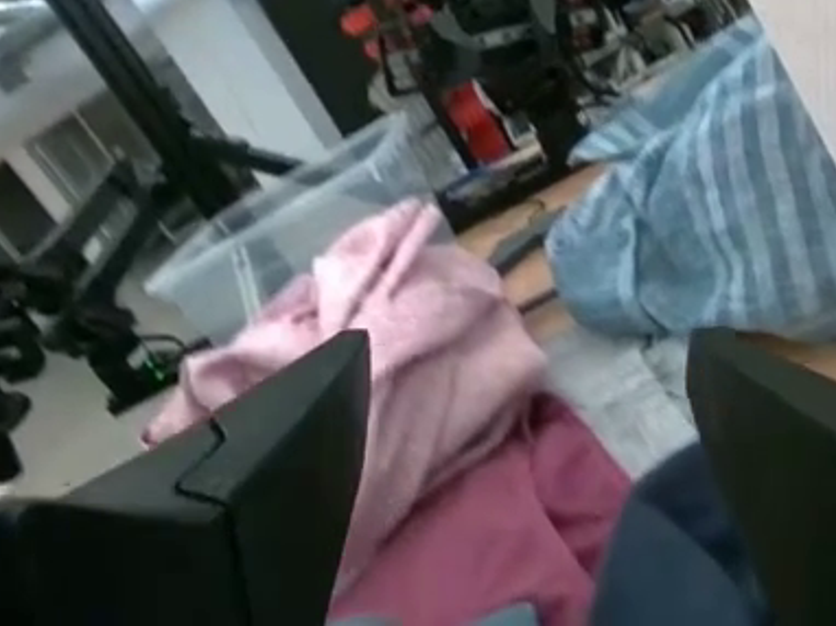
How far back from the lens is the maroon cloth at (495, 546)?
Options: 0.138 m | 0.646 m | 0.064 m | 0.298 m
0.298 m
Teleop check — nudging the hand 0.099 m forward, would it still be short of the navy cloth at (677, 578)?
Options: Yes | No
No
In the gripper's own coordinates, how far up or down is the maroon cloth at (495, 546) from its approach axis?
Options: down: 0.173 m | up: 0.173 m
down: 0.173 m
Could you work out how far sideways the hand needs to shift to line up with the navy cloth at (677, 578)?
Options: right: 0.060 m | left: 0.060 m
right: 0.060 m
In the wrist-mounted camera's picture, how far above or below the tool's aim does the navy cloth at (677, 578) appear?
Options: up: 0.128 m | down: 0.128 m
down: 0.128 m
